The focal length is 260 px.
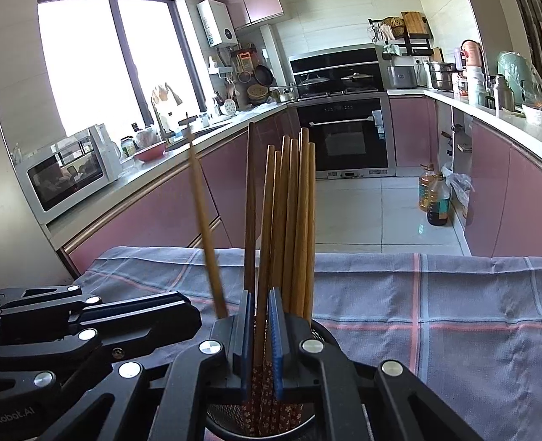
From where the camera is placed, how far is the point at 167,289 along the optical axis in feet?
1.169

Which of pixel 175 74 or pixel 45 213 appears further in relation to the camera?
pixel 175 74

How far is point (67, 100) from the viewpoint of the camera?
100.6cm

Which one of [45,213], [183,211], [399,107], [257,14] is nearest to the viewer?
[45,213]

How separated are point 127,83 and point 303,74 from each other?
166.1 centimetres

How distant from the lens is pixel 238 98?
2.360m

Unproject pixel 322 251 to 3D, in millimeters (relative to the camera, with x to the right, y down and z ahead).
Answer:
(312, 185, 1539)

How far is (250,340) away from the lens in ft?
0.277

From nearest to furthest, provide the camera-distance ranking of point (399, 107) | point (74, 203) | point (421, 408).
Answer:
point (421, 408)
point (74, 203)
point (399, 107)

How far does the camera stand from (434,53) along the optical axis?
169.6 cm

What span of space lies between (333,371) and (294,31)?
2.965 metres

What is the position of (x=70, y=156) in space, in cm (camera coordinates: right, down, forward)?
(-70.6, -24.1, 69.7)

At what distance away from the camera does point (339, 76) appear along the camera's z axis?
2.108 m

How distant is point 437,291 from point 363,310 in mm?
88

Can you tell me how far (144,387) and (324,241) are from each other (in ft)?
5.274

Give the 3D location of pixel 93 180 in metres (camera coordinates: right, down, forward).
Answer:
(-0.654, -0.158, 0.790)

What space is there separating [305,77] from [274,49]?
19.42 inches

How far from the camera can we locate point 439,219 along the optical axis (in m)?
1.421

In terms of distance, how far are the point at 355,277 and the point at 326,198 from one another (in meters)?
1.874

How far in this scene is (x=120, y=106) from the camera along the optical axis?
1389mm

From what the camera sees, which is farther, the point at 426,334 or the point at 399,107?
the point at 399,107

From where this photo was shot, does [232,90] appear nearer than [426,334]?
No

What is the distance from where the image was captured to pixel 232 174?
139.9cm
